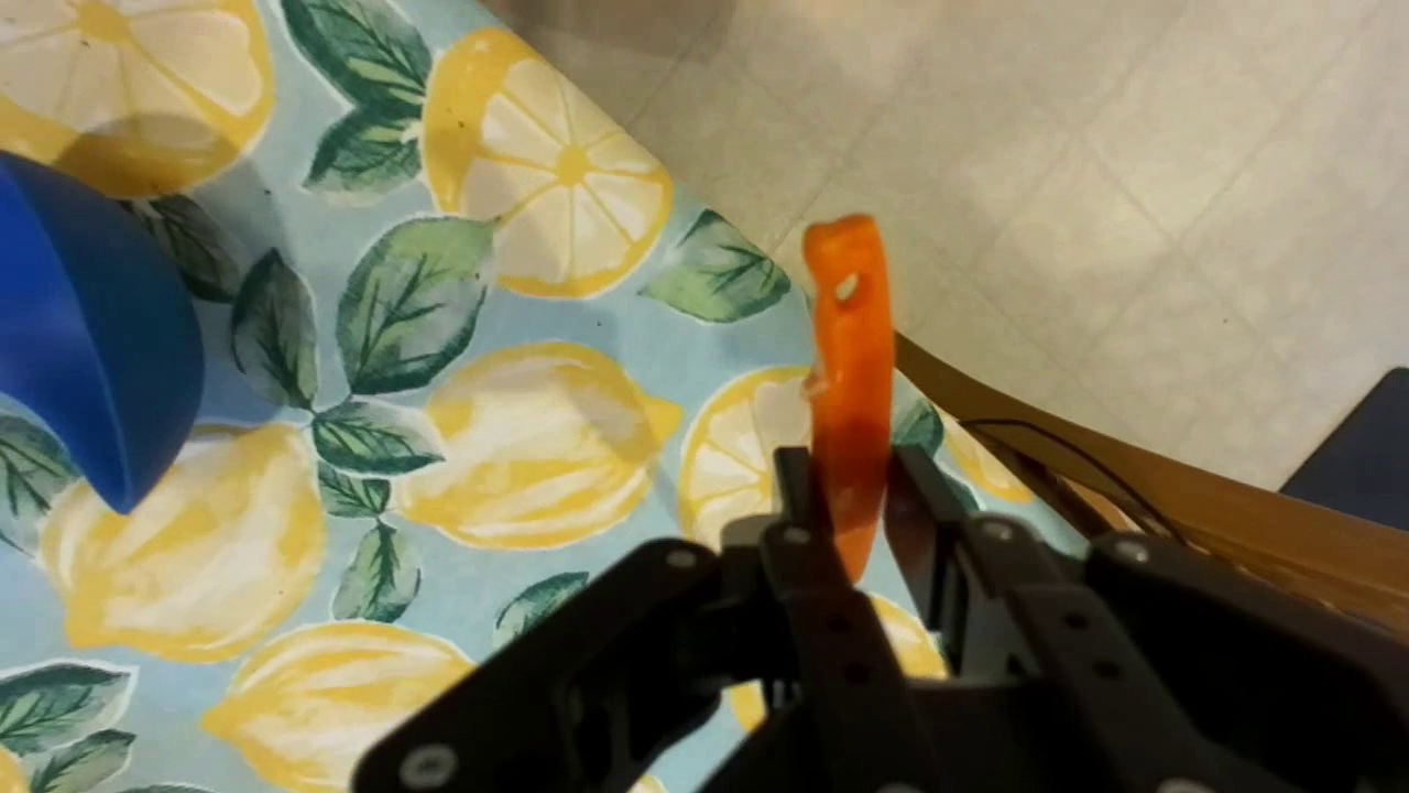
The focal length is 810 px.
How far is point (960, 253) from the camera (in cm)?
108.1
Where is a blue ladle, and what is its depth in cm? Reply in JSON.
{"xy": [120, 318], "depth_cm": 17.2}
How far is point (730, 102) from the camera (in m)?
0.974
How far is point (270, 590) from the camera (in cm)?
25.1
